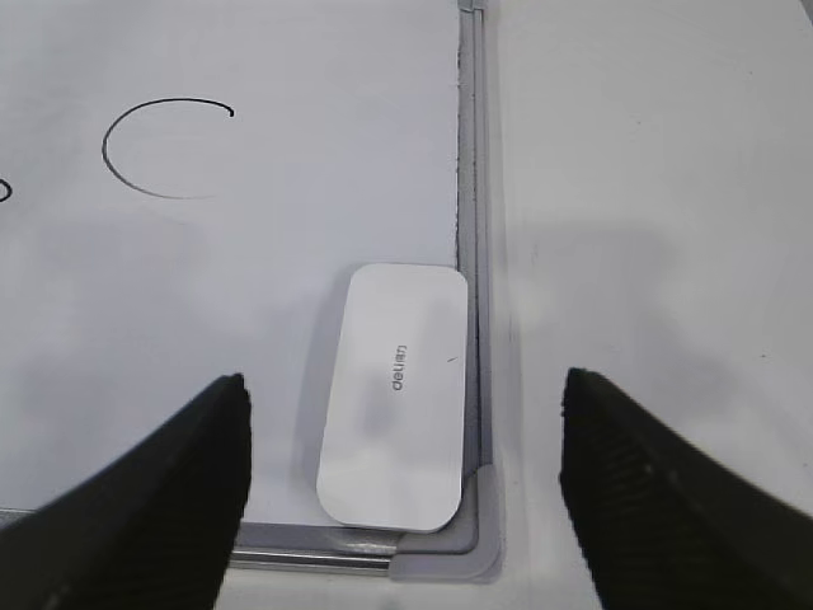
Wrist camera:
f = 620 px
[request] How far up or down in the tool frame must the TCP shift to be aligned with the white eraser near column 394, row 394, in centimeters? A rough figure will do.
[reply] Down 9 centimeters
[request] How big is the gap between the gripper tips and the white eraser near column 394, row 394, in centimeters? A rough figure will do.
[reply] Around 16 centimeters
